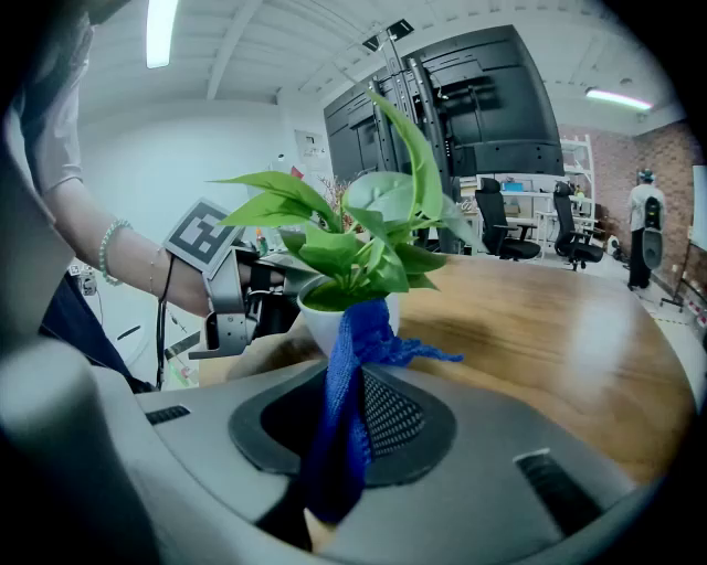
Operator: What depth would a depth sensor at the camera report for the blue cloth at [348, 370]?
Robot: In camera coordinates, the blue cloth at [348, 370] has a depth of 0.095 metres.
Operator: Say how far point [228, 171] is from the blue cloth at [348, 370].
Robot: distance from point [228, 171] to the blue cloth at [348, 370] is roughly 1.996 metres
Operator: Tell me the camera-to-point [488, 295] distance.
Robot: In this image, the depth of point [488, 295] is roughly 0.228 metres.
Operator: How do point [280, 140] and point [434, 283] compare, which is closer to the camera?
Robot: When point [280, 140] and point [434, 283] are compared by distance to the camera, the closer is point [434, 283].
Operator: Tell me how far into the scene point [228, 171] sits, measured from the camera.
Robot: From the viewpoint of this photo, point [228, 171] is 1.219 metres away.
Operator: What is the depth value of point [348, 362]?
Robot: In camera coordinates, point [348, 362] has a depth of 0.097 metres.
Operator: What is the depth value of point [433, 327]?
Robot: Point [433, 327] is at a depth of 0.196 metres.
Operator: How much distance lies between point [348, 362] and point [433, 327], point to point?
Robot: A string stretched from point [348, 362] to point [433, 327] would measure 0.145 metres.
